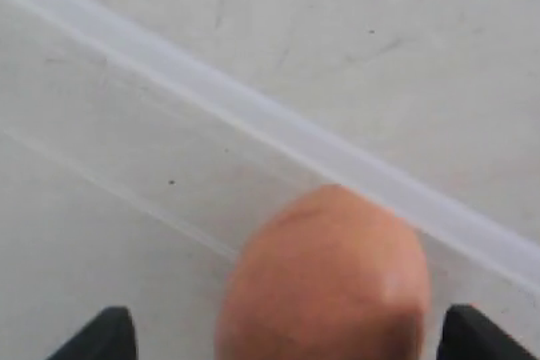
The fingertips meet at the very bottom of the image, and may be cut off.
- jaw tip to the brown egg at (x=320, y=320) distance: 1.0 centimetres
